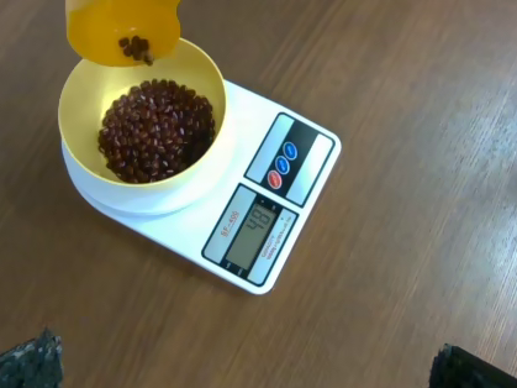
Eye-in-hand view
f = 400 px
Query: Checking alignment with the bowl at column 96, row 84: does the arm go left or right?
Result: left
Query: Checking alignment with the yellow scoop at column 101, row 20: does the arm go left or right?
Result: left
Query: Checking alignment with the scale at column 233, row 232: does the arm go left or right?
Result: left
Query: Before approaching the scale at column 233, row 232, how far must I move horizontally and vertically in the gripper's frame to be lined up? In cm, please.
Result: 1.5 left, 7.7 down
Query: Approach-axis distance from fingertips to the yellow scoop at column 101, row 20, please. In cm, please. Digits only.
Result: 18.2
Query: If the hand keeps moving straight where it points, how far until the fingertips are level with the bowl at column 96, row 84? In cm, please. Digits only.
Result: 25.0
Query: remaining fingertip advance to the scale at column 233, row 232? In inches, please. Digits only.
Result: 8.5
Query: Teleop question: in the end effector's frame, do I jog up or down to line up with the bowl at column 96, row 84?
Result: up
